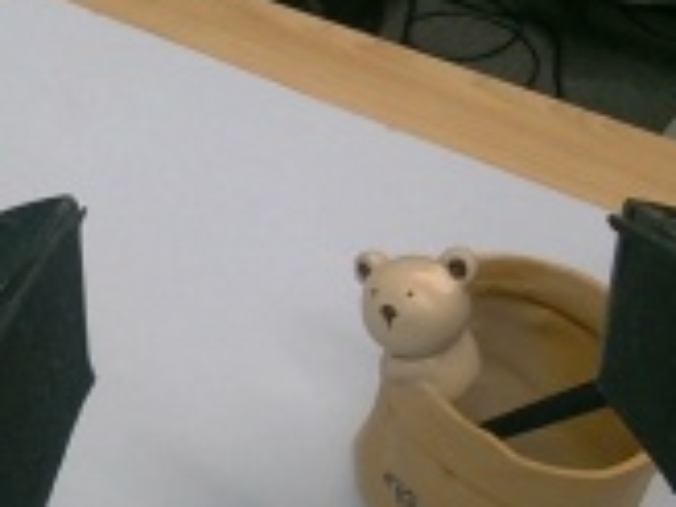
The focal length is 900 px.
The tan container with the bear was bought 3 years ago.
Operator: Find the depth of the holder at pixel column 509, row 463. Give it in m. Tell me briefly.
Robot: Its depth is about 0.216 meters.
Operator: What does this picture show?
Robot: A tan container decorated with a small bear figure sits on a white surface between two dark gripper jaws.
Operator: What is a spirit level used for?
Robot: A spirit level is used to check whether a surface is perfectly horizontal or vertical.
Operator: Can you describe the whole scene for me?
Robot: A rounded tan container with a cream bear figure at its rim stands on a white surface, and a dark strip reaches into it. Dark gripper jaws come in from the left and right edges. A wood-coloured border runs across the top, with dark cables visible beyond it.
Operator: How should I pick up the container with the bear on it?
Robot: Hold it gently by its sides and avoid pulling on the bear figure.
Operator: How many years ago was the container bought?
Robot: It was bought 3 years ago.
